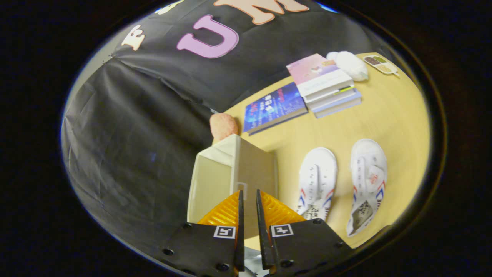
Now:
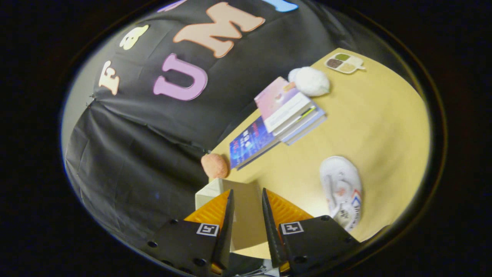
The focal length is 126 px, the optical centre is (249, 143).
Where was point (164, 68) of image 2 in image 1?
[196, 26]
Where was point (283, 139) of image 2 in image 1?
[314, 109]
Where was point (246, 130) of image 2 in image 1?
[269, 95]
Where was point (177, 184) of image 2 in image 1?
[176, 143]
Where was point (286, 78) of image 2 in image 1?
[324, 56]
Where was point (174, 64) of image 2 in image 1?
[207, 24]
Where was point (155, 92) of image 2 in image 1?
[178, 47]
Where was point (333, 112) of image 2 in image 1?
[368, 99]
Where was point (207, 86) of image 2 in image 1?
[236, 48]
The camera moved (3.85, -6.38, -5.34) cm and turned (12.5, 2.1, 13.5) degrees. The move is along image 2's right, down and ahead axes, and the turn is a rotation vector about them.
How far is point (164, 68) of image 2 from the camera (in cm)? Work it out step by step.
Same point in image 1: (196, 26)
Lens distortion: too large to triangulate
Estimated depth ≈ 43.8 cm
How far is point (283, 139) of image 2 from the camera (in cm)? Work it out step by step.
Same point in image 1: (314, 109)
Lens distortion: too large to triangulate
Estimated depth ≈ 39.4 cm
